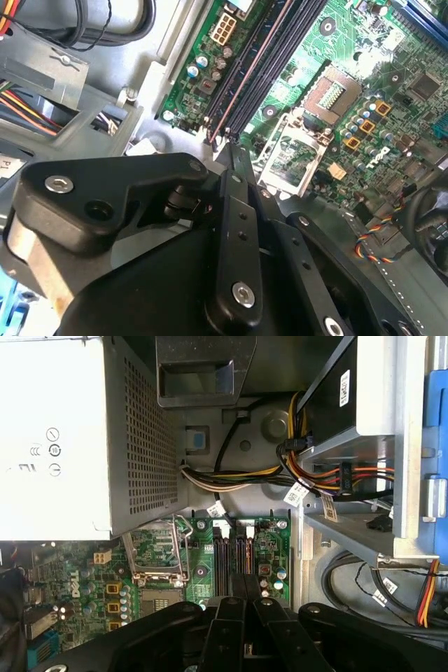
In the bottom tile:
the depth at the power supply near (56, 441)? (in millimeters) The depth is 106mm.
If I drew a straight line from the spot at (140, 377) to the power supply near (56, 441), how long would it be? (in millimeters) roughly 58mm
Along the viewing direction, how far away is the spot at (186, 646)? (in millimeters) It's 106mm away.
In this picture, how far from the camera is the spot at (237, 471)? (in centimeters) 24.7cm, roughly.
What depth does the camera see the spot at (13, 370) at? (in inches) I'd say 4.1in.
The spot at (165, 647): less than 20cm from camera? yes
